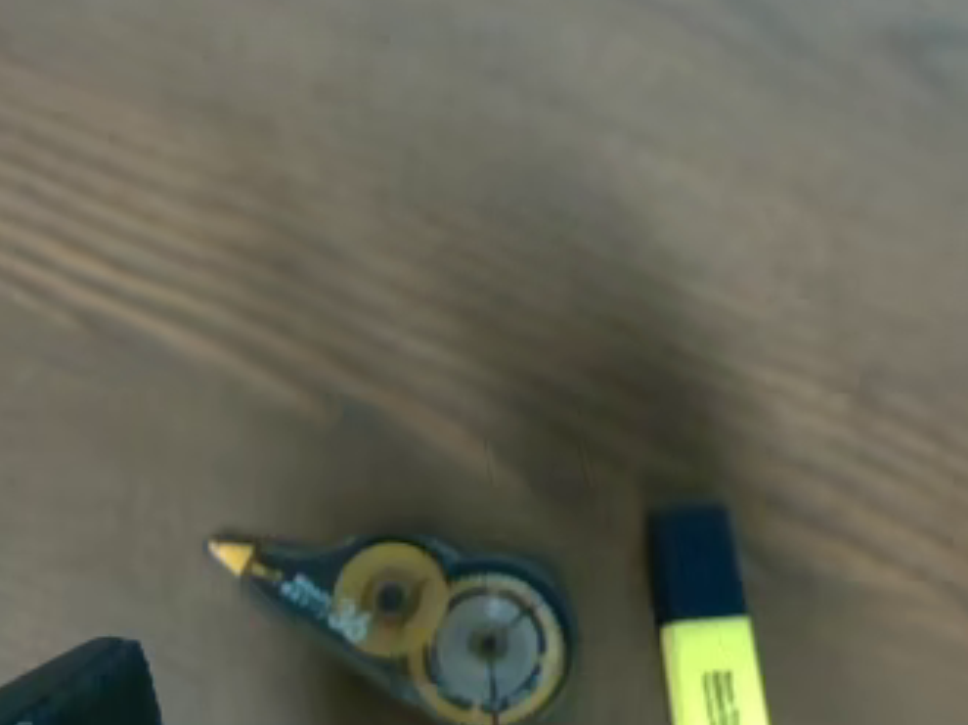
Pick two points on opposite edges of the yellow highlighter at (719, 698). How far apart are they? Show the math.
Physical size: about 2.4 cm
Edges: (671, 705), (761, 692)
Size in pixels = sqrt((761 - 671)^2 + (705 - 692)^2) = 91 px
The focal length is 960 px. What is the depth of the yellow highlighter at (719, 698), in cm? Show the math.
Depth = focal length * physical size / size in pixels = 960 * 2.4 / 91 = 25.3 cm
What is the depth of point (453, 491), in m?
0.272
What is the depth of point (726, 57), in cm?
38.2
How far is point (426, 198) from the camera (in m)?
0.318
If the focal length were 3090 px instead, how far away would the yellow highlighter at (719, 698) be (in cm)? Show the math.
Depth = focal length * physical size / size in pixels = 3090 * 2.4 / 91 = 81.5 cm
